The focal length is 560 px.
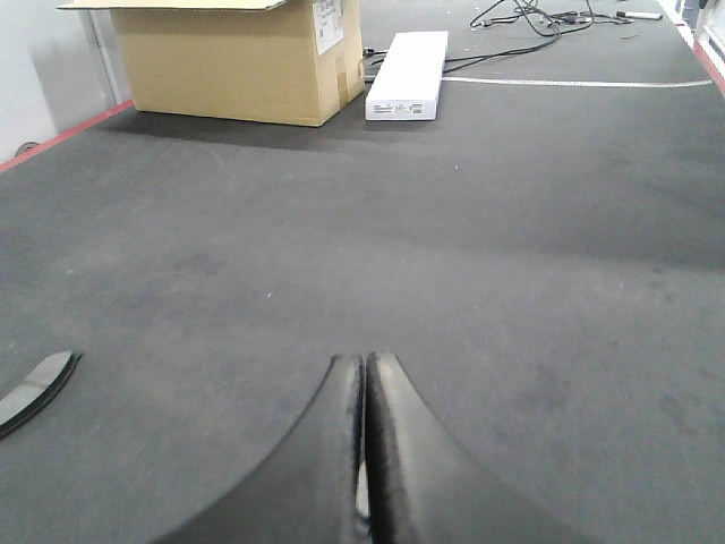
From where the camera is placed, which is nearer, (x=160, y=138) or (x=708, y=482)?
(x=708, y=482)

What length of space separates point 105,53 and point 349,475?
1.457m

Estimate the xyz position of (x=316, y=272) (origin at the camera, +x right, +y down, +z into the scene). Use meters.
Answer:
(-0.056, 0.022, 0.691)

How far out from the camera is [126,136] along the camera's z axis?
45.11 inches

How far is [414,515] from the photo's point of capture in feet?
0.208

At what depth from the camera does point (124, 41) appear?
1.167 meters

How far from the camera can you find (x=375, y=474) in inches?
3.96

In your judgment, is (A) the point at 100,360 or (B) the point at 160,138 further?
(B) the point at 160,138

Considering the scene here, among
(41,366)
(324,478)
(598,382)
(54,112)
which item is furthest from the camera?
(54,112)

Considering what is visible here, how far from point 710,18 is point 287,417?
1652mm

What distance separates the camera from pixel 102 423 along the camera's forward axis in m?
0.512

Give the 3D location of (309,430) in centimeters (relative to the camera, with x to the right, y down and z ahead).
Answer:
(-0.8, 2.7, 8.6)

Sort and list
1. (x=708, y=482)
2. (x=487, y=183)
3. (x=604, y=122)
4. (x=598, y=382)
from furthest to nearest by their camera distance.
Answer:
(x=604, y=122), (x=487, y=183), (x=598, y=382), (x=708, y=482)

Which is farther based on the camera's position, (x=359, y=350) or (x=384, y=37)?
(x=384, y=37)

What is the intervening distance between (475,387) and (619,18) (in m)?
1.590

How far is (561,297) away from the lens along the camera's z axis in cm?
61.9

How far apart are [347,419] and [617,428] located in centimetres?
45.3

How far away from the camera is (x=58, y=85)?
3.941 ft

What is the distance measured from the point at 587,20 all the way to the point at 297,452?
1.908 m

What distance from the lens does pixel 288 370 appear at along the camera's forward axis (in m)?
0.552

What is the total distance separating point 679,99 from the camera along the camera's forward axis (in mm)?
1118

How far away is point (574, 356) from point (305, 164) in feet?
1.914

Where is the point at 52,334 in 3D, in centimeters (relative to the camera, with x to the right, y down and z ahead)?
(-34.0, 8.8, 62.3)
